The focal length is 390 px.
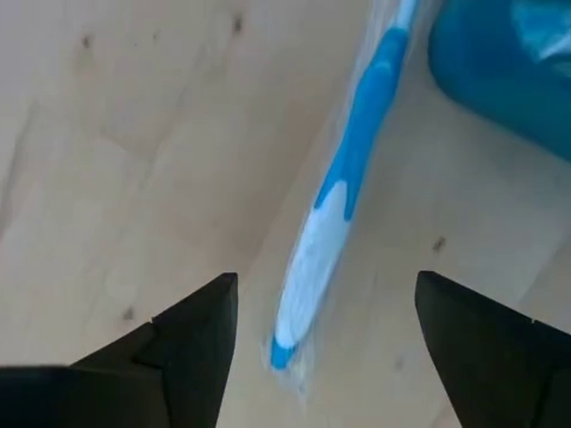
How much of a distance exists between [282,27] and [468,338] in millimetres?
102

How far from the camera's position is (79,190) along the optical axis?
12.6cm

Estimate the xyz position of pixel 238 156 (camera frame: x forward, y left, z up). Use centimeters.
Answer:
(12.7, 1.5, 1.9)

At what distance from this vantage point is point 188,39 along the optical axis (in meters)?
0.119

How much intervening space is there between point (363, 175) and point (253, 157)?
0.037 metres

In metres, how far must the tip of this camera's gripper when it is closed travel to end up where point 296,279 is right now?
0.026

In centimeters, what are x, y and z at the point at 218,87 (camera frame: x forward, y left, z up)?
(12.3, 2.1, 4.0)

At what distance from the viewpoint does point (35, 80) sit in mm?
120

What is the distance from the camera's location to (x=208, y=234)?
13.0cm

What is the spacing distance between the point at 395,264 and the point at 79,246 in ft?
0.358

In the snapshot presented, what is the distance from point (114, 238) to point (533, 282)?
0.147m

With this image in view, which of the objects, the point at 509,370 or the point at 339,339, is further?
the point at 339,339

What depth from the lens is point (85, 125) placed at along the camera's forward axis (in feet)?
0.401

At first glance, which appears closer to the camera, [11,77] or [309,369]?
[11,77]

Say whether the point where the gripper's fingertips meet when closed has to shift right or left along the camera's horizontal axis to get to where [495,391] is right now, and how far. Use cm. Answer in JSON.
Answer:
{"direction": "right", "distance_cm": 2.8}

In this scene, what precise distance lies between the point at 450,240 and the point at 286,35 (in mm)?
89

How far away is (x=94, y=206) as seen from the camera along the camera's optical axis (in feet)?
0.417

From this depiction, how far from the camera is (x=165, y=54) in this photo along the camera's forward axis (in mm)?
119

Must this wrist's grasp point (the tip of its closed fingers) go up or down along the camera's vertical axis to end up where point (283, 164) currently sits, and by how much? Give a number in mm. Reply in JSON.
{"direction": "up", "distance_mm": 37}

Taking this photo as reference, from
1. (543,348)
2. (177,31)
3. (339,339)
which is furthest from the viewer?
(339,339)

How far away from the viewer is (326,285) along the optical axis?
0.138m

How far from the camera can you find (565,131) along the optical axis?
0.123 meters

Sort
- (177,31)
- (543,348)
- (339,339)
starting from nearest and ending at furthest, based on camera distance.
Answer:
(543,348) < (177,31) < (339,339)

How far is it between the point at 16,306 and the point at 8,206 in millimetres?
35

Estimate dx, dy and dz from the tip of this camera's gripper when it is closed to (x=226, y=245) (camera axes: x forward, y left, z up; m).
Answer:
(0.022, 0.031, 0.010)

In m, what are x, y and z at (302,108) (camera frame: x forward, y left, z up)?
(0.126, -0.006, 0.034)
